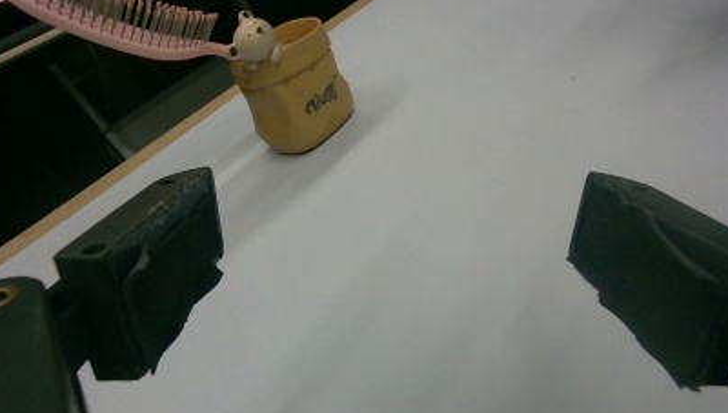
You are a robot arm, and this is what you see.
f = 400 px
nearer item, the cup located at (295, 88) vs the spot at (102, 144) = the cup located at (295, 88)
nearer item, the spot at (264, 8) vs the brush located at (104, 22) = the brush located at (104, 22)
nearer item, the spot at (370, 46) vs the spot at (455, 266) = the spot at (455, 266)
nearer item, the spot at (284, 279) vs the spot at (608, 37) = the spot at (284, 279)
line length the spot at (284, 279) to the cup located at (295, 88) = 14 cm
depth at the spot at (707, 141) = 19 cm
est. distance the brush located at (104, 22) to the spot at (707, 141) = 33 cm
